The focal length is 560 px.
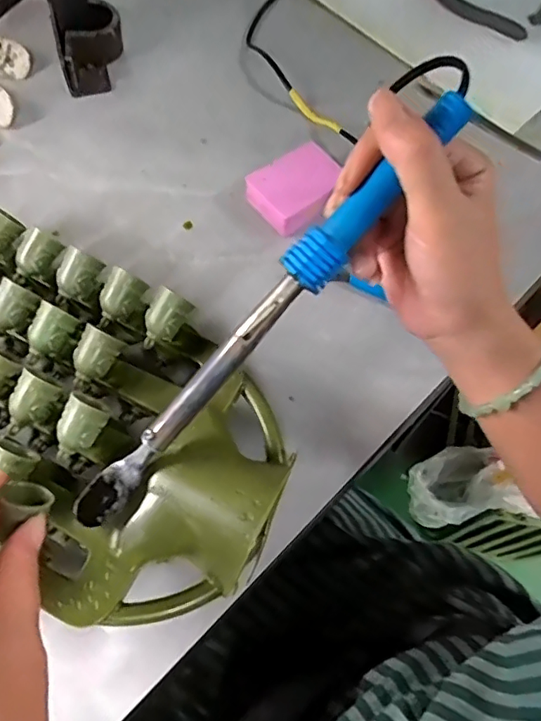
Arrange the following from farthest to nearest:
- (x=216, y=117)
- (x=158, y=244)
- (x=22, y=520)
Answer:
(x=216, y=117) > (x=158, y=244) > (x=22, y=520)

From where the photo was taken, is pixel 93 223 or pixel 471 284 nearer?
pixel 471 284

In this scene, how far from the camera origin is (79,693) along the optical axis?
323 mm

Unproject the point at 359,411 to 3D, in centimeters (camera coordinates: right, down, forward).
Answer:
(6.5, 3.7, 40.6)

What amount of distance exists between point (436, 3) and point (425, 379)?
452mm

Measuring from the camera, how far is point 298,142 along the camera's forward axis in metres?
0.509

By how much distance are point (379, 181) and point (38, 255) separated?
0.223 meters

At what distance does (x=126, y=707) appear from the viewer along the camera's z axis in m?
0.322

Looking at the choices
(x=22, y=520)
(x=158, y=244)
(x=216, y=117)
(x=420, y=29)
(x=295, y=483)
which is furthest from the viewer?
(x=420, y=29)

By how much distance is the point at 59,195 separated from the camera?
482 mm

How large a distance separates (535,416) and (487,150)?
34.4cm

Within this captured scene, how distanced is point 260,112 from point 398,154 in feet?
1.061

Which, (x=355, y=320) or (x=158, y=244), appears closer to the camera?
(x=355, y=320)

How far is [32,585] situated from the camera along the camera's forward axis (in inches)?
9.07

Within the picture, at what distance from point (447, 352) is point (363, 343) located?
0.110m

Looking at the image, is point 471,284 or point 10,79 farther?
point 10,79

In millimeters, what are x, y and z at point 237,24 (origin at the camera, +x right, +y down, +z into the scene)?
(-34, -351, 584)

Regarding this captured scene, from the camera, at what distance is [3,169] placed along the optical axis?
492 millimetres

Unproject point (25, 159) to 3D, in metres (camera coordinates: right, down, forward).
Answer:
(-0.218, -0.179, 0.497)

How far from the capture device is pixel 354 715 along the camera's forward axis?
0.347 meters

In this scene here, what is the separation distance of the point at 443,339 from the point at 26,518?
22.6cm

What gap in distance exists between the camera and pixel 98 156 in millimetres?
502

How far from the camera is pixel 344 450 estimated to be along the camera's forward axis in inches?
15.51
